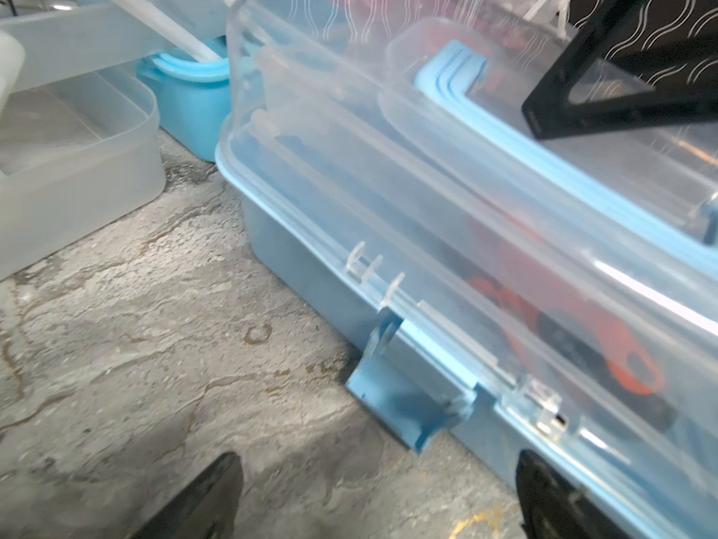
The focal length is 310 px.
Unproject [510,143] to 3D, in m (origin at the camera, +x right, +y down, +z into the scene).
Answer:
(0.050, -0.038, 0.097)

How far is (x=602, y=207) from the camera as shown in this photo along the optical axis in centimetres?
8.8

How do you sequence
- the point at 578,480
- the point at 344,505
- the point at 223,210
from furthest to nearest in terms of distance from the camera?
the point at 223,210 → the point at 344,505 → the point at 578,480

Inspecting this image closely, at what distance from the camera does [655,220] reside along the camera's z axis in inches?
3.39

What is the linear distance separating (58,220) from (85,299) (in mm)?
39

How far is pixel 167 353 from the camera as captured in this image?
0.165 metres

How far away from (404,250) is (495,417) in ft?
0.217

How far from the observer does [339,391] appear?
16.6cm

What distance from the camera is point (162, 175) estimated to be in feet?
0.652

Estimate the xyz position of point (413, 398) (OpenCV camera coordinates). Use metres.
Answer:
(0.024, 0.051, 0.133)

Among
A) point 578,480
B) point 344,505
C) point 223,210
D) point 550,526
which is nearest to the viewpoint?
point 550,526

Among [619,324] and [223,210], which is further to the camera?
[223,210]

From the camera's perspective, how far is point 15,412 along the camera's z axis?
147mm

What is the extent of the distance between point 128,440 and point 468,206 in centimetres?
16.9

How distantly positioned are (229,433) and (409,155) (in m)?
0.140

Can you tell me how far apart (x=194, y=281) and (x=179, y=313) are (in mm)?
18

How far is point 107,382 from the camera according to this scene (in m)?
0.156

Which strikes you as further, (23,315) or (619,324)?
(23,315)

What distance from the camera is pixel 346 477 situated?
0.490 ft

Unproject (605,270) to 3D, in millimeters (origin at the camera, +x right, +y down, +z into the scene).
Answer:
(70, 0, 84)

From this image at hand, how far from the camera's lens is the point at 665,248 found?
8.4 cm

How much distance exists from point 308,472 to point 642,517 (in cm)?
12.5

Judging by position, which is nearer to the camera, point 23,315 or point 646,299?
point 646,299
